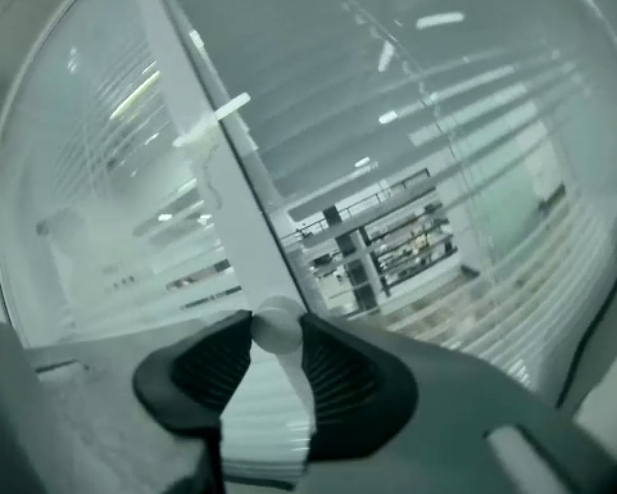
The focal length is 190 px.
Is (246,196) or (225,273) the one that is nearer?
(246,196)

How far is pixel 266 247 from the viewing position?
0.109 meters

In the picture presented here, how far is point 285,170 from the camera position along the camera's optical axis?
0.386 feet

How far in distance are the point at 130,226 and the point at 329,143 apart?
19.2 cm

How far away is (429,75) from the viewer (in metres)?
0.104

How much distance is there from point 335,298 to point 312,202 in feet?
0.219

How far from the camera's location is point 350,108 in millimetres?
110

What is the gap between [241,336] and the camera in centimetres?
9.9

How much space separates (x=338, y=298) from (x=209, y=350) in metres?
0.087

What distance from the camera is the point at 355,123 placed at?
11.2cm

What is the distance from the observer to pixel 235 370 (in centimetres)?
9.0

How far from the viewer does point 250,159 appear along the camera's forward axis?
11.1cm

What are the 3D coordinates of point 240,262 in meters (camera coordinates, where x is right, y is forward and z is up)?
(-0.040, 0.110, -0.010)

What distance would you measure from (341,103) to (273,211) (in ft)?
0.287

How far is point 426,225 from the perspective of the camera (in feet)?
0.412

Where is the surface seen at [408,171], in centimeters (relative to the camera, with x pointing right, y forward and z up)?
(6.8, 11.7, 4.8)

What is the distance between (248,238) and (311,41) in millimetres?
154

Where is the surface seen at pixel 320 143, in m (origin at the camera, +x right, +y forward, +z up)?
(0.009, 0.115, 0.067)

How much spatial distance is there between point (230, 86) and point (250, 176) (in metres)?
0.078
